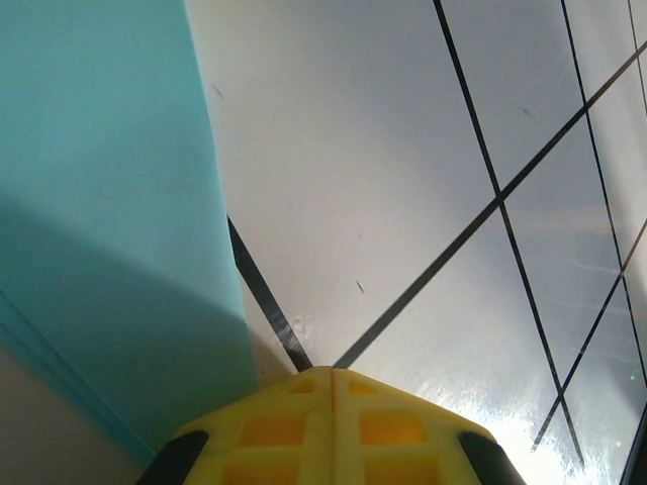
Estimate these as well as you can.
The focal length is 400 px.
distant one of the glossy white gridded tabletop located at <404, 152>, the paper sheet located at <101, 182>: the glossy white gridded tabletop
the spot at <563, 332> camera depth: 18.2 cm
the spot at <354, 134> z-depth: 10.4 cm
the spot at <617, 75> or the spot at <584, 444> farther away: the spot at <617, 75>
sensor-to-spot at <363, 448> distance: 6.1 cm
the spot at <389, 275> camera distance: 11.2 cm
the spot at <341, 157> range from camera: 10.2 cm
